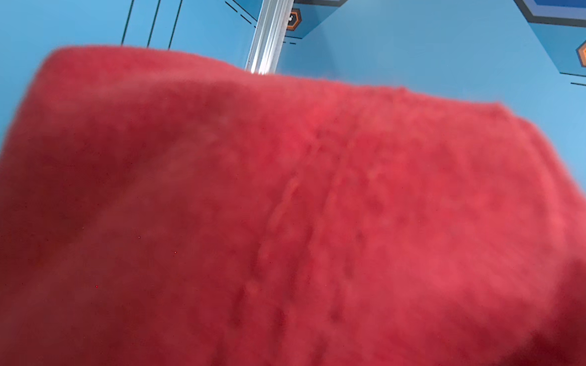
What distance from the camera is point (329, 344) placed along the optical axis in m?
0.055

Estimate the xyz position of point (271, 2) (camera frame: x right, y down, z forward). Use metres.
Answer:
(-0.041, -0.327, 0.638)

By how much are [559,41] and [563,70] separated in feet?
0.134

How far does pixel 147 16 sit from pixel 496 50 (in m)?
0.513

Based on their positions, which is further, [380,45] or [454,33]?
[380,45]

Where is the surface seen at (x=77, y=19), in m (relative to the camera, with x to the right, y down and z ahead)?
(-0.250, -0.179, 0.392)

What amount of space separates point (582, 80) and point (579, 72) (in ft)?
0.037

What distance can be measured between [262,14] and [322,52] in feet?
0.461

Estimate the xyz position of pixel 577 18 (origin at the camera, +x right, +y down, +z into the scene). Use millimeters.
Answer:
(400, -216, 447)

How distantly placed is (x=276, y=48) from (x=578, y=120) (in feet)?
1.639

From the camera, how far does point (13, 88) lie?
1.180ft

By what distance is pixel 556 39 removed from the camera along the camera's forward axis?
1.500 feet

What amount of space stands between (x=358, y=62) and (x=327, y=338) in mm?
592

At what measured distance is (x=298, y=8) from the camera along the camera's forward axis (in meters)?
0.651

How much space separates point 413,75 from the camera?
0.545 m

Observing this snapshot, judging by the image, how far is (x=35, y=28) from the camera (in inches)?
14.18

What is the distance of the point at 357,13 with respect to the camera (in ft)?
1.949

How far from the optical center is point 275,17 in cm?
63.7

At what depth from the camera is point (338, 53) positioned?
60.8 cm
